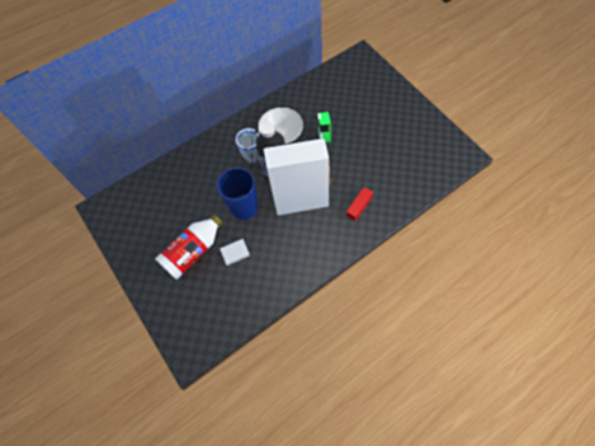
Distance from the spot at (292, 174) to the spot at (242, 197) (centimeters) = 13
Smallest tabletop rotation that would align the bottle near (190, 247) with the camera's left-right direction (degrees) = 49
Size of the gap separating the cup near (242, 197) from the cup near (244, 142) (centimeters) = 8
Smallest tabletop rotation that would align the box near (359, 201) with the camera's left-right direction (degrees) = 55
